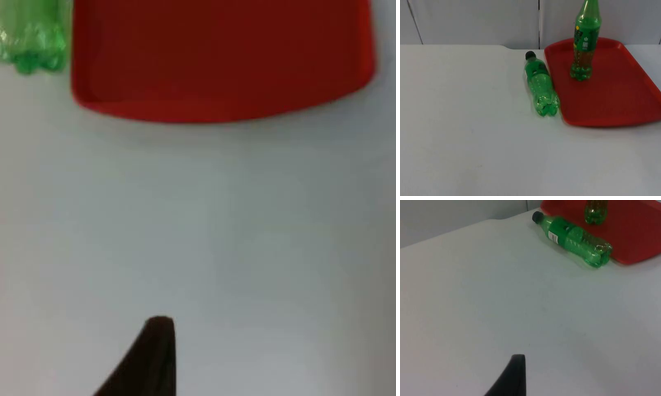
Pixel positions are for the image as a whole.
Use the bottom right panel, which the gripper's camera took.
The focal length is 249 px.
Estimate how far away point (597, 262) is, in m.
0.551
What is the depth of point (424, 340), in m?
0.479
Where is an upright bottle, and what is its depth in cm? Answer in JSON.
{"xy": [595, 211], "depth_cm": 64.7}
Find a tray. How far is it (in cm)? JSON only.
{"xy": [636, 237], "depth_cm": 62.5}
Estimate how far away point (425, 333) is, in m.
0.489
